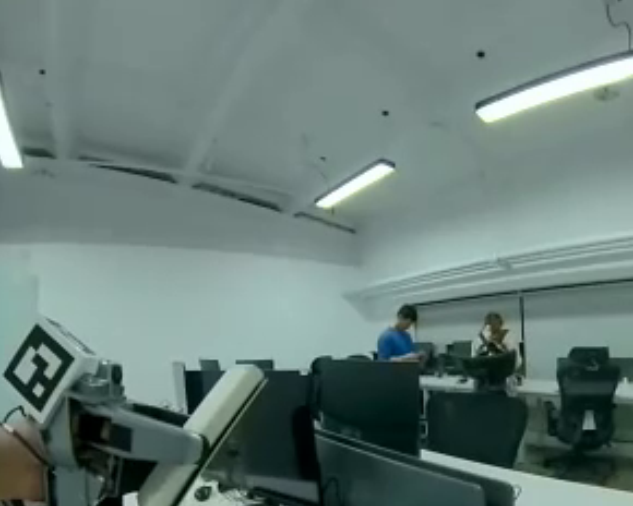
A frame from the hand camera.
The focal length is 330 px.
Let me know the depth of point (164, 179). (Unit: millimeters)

4633 mm

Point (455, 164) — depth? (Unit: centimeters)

389.3 cm

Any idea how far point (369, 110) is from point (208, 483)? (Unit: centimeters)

332.6 cm

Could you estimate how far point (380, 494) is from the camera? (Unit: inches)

24.9 in

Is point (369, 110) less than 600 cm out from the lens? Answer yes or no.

yes

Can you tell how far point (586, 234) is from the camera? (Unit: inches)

106.0 in

